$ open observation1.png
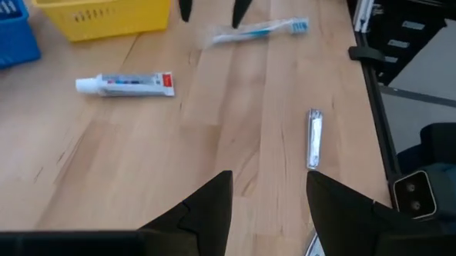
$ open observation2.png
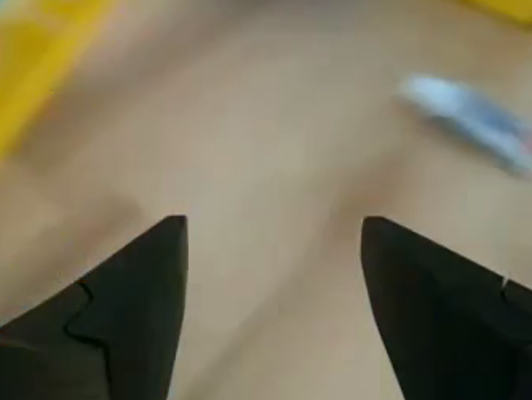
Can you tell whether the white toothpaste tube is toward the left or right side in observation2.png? Right
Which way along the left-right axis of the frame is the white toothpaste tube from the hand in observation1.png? Left
